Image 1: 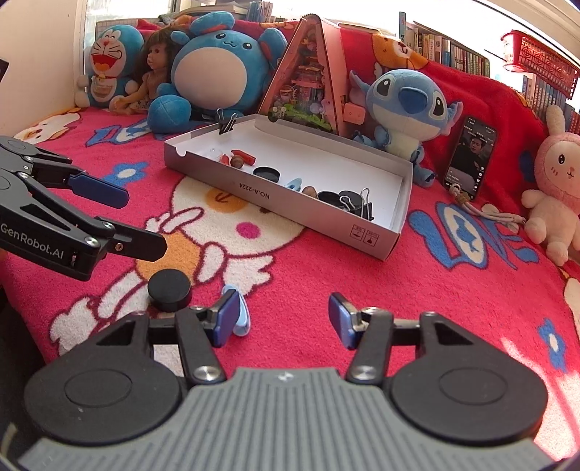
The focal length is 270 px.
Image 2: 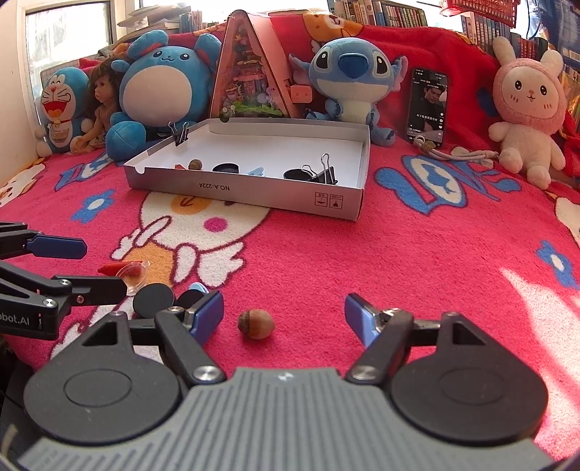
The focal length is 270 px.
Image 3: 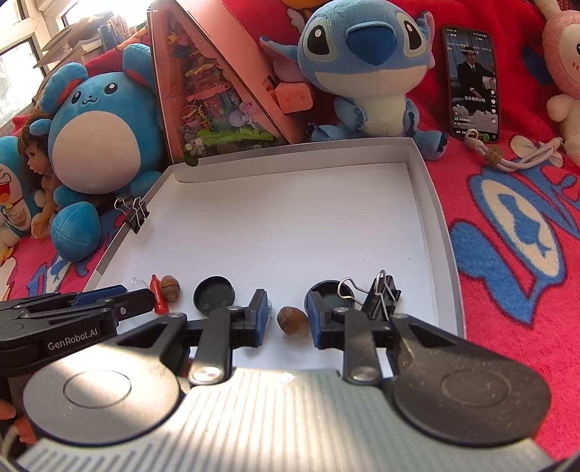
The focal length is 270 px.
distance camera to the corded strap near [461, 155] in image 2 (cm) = 38.2
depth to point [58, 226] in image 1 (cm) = 9.2
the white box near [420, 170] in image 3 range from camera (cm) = 21.7
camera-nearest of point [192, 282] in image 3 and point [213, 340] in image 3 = point [213, 340] in image 3
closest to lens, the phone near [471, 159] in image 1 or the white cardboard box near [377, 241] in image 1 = white cardboard box
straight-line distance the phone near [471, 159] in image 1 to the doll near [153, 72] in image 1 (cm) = 71.1
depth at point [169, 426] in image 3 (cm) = 3.8
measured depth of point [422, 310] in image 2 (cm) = 17.1
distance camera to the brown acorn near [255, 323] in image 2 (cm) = 15.7
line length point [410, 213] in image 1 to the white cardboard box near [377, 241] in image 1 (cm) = 12.5
